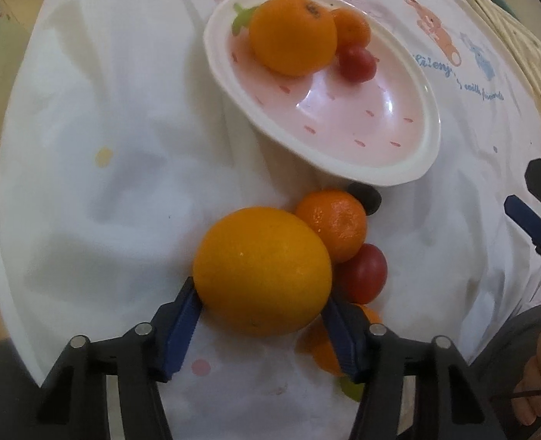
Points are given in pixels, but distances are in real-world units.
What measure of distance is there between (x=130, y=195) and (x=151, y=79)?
0.07 metres

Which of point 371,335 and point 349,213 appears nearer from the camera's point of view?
point 371,335

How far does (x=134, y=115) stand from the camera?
10.8cm

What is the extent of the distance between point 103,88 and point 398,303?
9.39 inches

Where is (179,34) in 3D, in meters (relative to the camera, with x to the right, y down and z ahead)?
(-0.062, -0.130, 0.120)

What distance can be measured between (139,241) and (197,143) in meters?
0.06

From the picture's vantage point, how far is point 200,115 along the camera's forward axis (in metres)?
0.12

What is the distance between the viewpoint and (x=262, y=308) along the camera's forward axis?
0.285 feet

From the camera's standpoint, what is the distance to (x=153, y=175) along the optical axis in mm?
113

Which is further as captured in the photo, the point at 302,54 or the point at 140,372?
the point at 302,54

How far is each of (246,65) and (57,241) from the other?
0.511 ft

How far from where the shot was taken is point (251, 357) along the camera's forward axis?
116 mm

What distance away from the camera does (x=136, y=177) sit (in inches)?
4.24

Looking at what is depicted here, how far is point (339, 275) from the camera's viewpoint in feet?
0.45

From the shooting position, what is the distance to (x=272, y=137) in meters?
0.11

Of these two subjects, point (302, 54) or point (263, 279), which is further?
point (302, 54)

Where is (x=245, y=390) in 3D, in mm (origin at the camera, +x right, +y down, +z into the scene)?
(-13, 96, 109)
